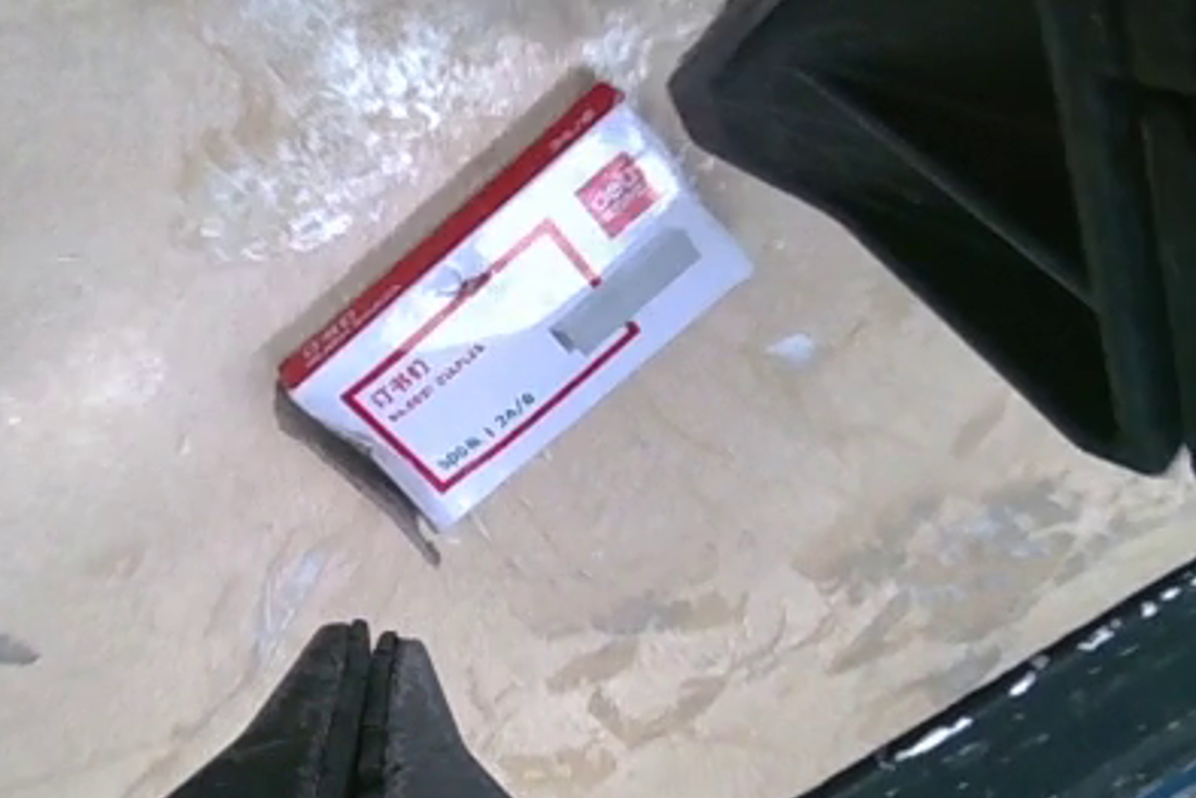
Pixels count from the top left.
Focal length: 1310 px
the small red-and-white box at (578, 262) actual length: 66 mm
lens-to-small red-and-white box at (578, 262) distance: 204 mm
